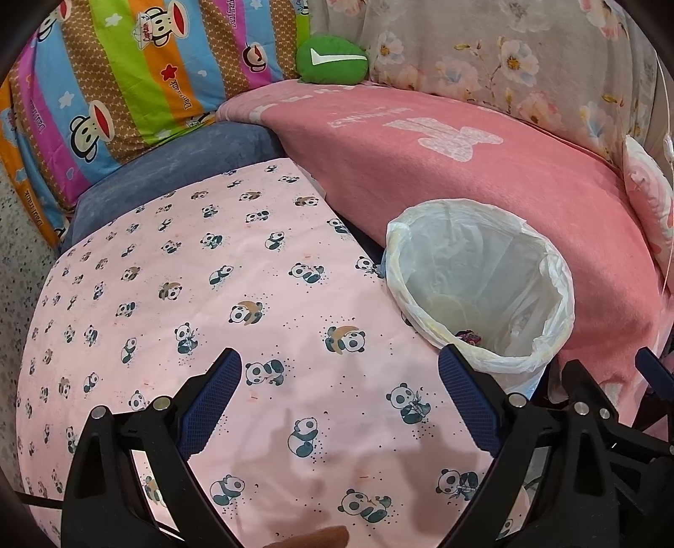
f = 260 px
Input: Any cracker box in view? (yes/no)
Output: no
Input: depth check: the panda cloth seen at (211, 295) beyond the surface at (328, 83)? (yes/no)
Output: no
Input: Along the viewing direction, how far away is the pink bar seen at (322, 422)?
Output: pink bar not visible
